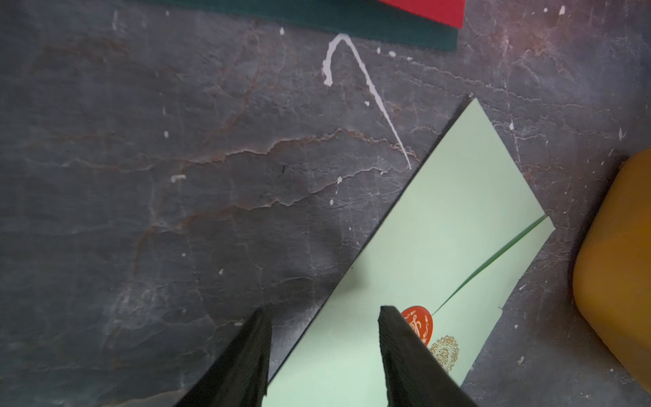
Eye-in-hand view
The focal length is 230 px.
Question: Along the image's horizontal axis, which side of the jaws does the green envelope at pixel (446, 257) fall on?
a: right
b: left
Answer: a

Question: left or right: gripper position relative to the brown seal sticker at pixel (417, 315) in the image?
a: right
b: left
Answer: b

